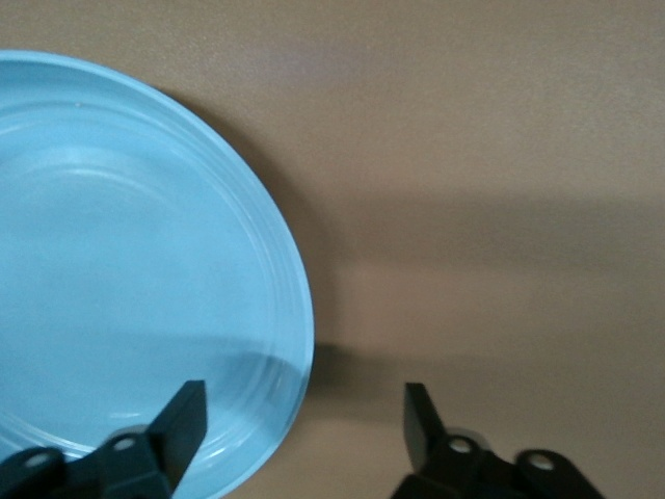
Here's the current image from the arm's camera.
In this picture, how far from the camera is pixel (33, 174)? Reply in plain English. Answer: Somewhere near 16.1 cm.
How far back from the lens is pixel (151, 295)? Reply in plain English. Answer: It's about 17.2 cm away.
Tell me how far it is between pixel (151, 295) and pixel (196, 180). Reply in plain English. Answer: About 5.5 cm apart.
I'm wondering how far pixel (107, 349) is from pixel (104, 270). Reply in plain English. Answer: About 3.7 cm apart.
